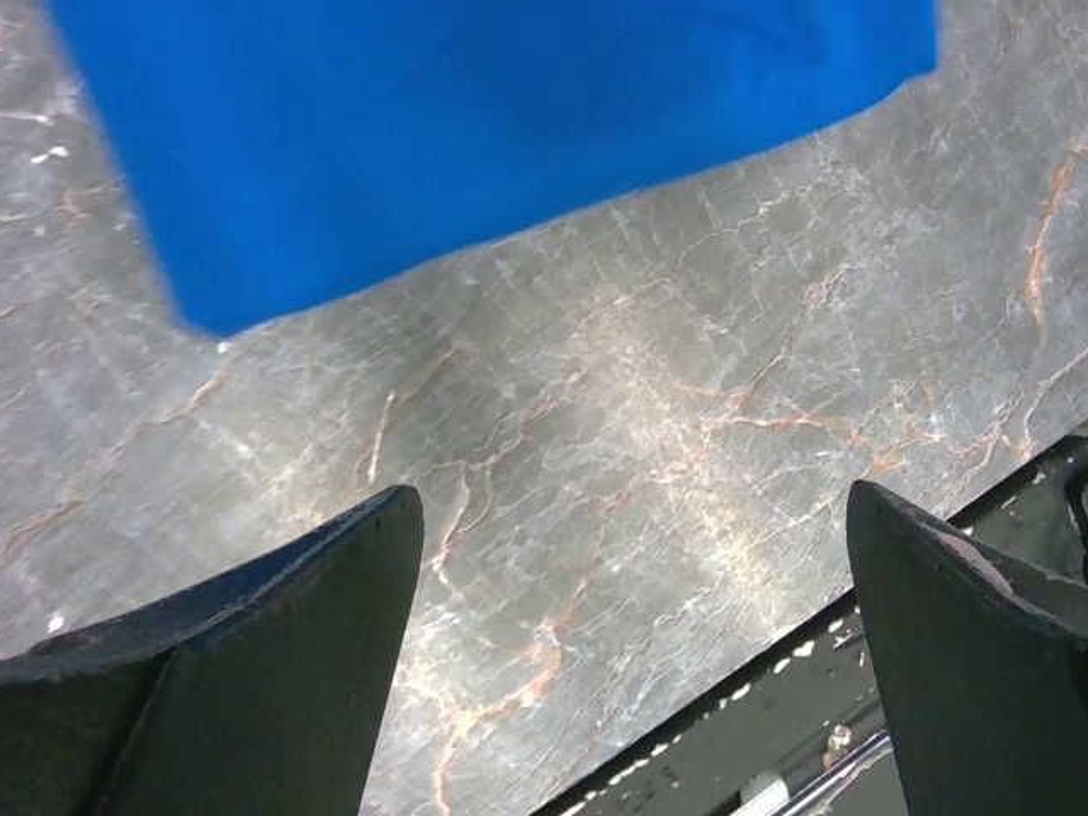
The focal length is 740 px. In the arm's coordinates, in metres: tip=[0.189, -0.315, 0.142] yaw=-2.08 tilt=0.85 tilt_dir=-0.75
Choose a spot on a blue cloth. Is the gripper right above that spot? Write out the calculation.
Blue cloth: pixel (351, 135)
Where the gripper would land: (541, 438)
Error right in the picture ≈ -0.064 m
Error up in the picture ≈ 0.104 m
Picture right, in the arm's axes = (cos(yaw), sin(yaw)) = (cos(-2.08), sin(-2.08)) = (-0.487, -0.873)
Picture up, in the arm's axes = (-sin(yaw), cos(yaw)) = (0.873, -0.487)
Move = error right × picture right + error up × picture up = -0.064 × (-0.487, -0.873) + 0.104 × (0.873, -0.487) = (0.122, 0.005) m
Target = tip + move = (0.189, -0.315) + (0.122, 0.005) = (0.311, -0.310) m
Length of the move = √(0.122² + 0.005²) = 0.122 m
Lined up (within 0.02 m)? 0.122 ≥ 0.02, so no
